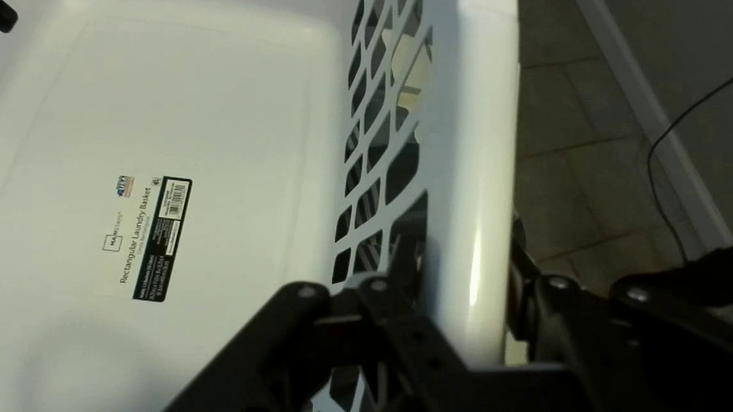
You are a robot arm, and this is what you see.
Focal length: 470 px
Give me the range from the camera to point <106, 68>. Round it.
Approx. 0.4 m

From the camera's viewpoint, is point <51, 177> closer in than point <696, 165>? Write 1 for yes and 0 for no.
1

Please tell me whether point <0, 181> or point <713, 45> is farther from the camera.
Point <713, 45>

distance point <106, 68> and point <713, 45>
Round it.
Approx. 1.5 m

